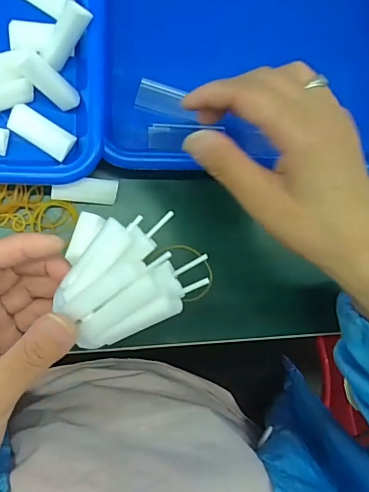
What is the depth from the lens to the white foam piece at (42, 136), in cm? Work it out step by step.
Edge pixels: (10, 112), (70, 150)
Physical size across the view ≈ 5.0 cm
Size in pixels = √((70 − 10)² + (150 − 112)²) = 71 px
Focal length ≈ 430 px
Depth = focal length × physical size / size in pixels = 430 × 5.0 / 71 = 30.3 cm
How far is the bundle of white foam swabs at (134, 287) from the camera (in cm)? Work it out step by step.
Edge pixels: (61, 282), (210, 282)
Physical size across the view ≈ 7.2 cm
Size in pixels = 210 − 61 = 149 px
Depth = focal length × physical size / size in pixels = 430 × 7.2 / 149 = 20.8 cm
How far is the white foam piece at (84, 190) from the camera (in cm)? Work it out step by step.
Edge pixels: (51, 187), (117, 193)
Physical size across the view ≈ 4.7 cm
Size in pixels = √((117 − 51)² + (193 − 187)²) = 66 px
Depth = focal length × physical size / size in pixels = 430 × 4.7 / 66 = 30.6 cm
